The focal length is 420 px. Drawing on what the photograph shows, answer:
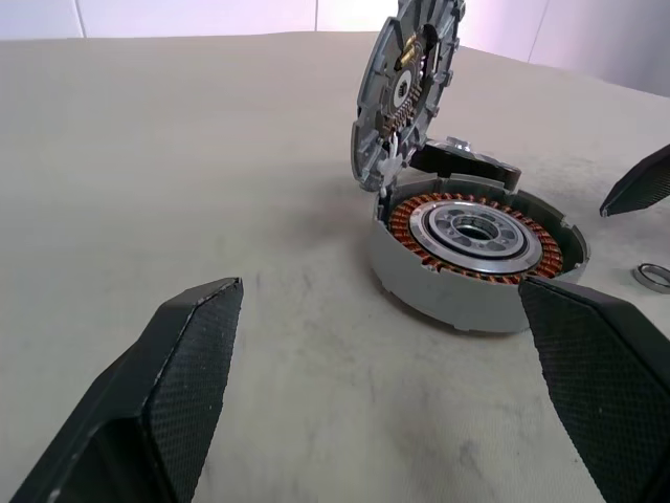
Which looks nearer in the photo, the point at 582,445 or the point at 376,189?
the point at 582,445

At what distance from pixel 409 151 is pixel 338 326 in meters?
0.089

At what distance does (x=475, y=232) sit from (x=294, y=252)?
80 millimetres

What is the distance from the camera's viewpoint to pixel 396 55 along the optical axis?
0.133 m

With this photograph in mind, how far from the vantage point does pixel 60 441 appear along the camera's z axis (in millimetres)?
54

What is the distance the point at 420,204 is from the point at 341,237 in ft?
0.127

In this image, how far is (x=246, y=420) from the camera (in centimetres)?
11.6

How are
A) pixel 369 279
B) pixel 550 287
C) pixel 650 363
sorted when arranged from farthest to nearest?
pixel 369 279 → pixel 550 287 → pixel 650 363

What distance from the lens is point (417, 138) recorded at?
0.615 ft

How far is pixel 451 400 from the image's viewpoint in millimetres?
126

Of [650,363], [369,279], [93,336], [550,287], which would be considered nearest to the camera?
[650,363]

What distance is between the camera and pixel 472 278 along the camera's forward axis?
0.136m

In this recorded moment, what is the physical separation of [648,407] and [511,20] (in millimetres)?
1141

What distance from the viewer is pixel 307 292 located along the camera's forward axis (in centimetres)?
16.2

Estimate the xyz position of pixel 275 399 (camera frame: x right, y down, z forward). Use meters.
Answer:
(-0.018, 0.043, 0.122)

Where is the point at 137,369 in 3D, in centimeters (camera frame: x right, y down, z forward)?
(-2.9, 1.7, 6.1)

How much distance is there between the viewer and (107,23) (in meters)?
0.523

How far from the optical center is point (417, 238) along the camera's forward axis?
6.37 inches

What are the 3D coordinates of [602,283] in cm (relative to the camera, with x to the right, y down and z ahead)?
(12.0, 1.3, 18.5)

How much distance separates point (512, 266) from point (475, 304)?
2.6cm

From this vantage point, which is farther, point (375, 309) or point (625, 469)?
point (375, 309)

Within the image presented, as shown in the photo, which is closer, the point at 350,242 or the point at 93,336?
the point at 93,336
